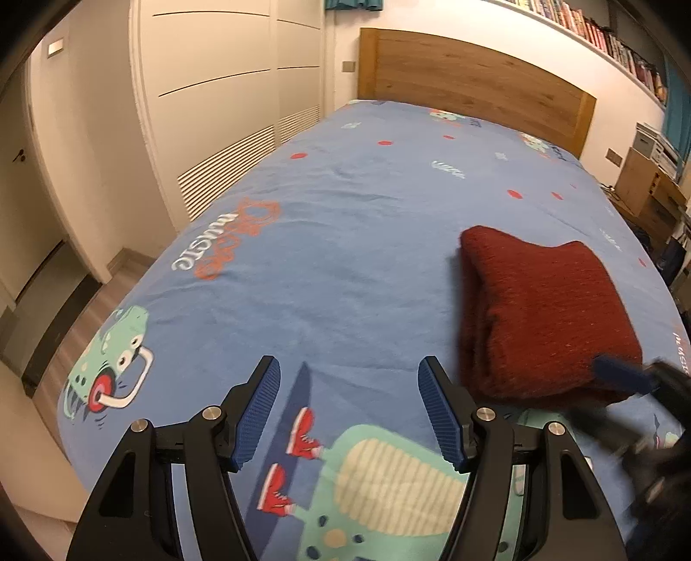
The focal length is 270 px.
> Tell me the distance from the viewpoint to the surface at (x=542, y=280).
0.231 metres from the camera.
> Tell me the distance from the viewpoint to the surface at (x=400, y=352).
0.271 metres from the camera.
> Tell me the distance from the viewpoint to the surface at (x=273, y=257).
0.360 metres from the camera.
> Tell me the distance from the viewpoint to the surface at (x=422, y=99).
1.283 metres from the camera.
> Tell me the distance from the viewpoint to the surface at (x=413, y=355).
0.268 metres from the camera.
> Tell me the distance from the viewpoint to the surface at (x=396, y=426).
0.224 metres from the camera.
